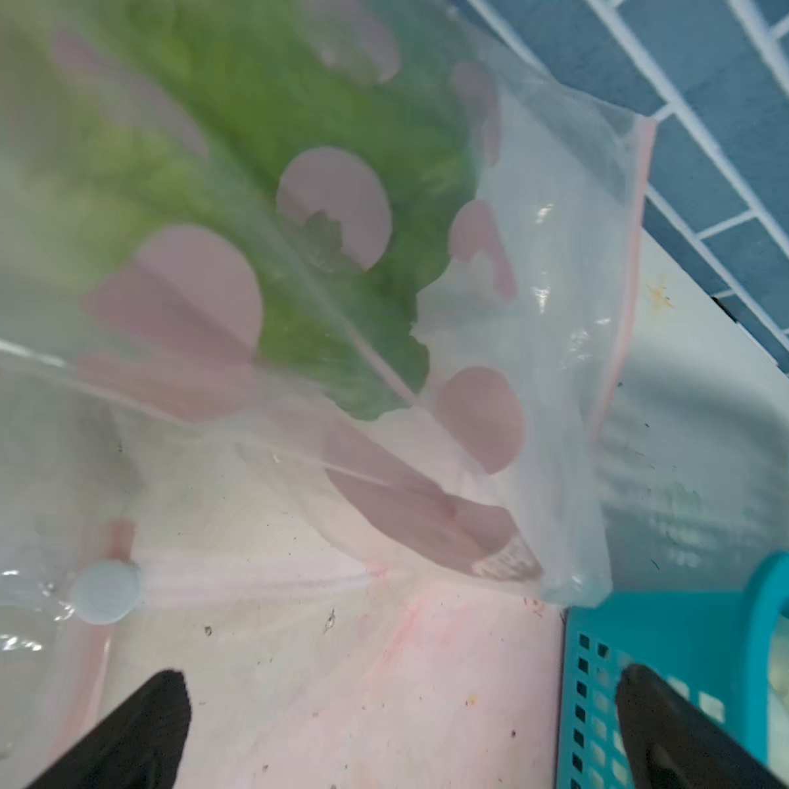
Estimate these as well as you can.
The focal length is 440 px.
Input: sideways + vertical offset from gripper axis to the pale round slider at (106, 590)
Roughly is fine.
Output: 4 inches to the left; 1 inch down
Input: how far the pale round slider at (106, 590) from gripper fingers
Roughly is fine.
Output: 4 inches
